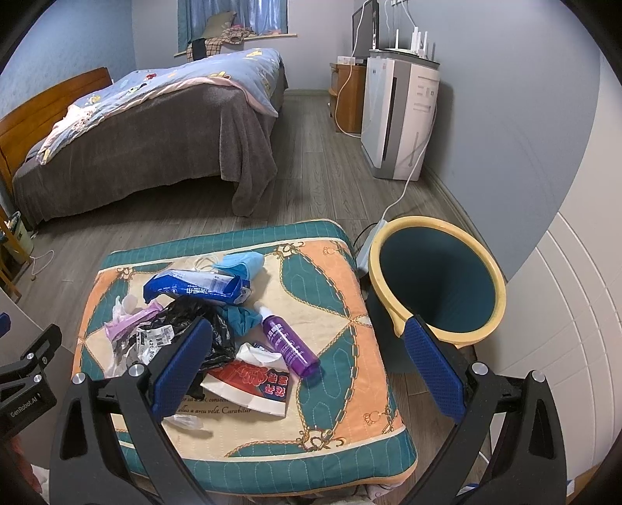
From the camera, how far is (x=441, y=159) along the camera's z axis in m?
0.890

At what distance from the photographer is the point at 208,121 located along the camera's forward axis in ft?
2.078

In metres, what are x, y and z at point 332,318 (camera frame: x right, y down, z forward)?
(0.032, 0.087, 0.314)

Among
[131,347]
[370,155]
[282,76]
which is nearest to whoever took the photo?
[131,347]

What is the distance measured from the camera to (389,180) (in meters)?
1.033

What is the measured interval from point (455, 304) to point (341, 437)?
1.251 ft

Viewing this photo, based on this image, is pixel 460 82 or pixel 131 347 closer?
pixel 131 347

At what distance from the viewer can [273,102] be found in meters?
1.179

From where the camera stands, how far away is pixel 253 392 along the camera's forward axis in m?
0.229

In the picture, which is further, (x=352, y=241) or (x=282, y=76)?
(x=282, y=76)

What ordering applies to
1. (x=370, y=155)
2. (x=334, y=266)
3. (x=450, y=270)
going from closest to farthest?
(x=334, y=266) < (x=450, y=270) < (x=370, y=155)

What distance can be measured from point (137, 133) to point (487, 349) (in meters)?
1.287

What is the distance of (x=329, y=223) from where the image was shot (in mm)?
458

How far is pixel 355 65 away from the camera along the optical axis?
1.119 m

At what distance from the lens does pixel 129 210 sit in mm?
902

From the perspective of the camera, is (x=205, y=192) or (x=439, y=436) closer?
(x=439, y=436)

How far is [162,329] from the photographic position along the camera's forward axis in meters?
0.235

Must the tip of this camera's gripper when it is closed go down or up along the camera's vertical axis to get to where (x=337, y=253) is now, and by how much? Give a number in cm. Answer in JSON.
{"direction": "up", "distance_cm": 3.7}

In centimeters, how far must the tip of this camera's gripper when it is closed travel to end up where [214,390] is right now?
16.8

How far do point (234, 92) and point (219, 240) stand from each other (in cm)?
53.1

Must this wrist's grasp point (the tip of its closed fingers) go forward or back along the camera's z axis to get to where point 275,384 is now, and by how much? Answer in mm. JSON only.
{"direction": "forward", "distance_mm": 115}

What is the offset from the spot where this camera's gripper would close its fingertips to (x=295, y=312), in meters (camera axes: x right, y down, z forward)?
(-0.019, 0.045, 0.197)

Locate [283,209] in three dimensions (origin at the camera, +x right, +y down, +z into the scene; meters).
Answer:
(-0.091, -0.167, 0.873)

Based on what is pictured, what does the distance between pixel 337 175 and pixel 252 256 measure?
82.1 cm

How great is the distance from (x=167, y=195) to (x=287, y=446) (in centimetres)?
111.3

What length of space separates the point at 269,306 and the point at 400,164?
0.939 metres

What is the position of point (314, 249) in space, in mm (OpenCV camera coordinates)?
(11, -8, 402)
